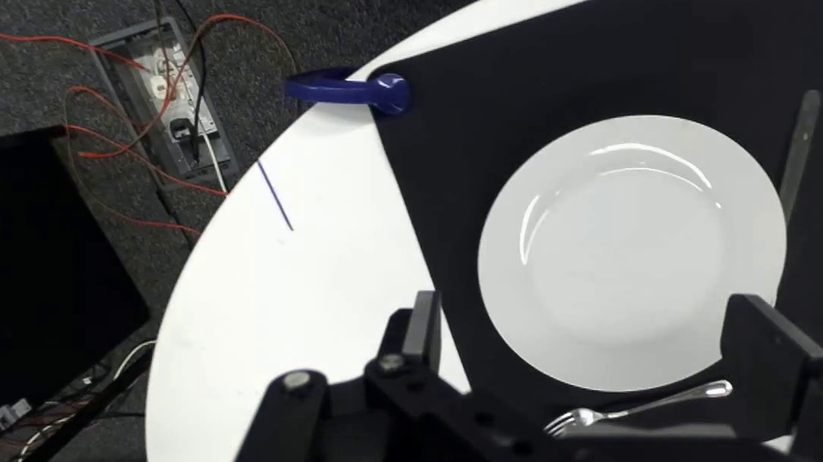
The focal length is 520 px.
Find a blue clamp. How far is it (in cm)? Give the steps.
Position in the image: (319, 86)
Opposite edges: (288, 77), (411, 97)
Apparent size = sqrt((411 - 288)^2 + (97 - 77)^2) = 125 px
Real size ≈ 9.7 cm
Distance = focal length * real size / apparent size = 520 * 9.7 / 125 = 40.4 cm
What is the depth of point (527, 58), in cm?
38.7
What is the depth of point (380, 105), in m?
0.397
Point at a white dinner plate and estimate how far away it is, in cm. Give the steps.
Position in the image: (635, 227)
Opposite edges: (524, 360), (736, 143)
Apparent size = sqrt((736 - 524)^2 + (360 - 143)^2) = 303 px
Real size ≈ 24.3 cm
Distance = focal length * real size / apparent size = 520 * 24.3 / 303 = 41.7 cm
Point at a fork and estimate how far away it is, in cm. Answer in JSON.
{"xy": [581, 416], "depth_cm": 50.7}
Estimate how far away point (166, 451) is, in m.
0.560
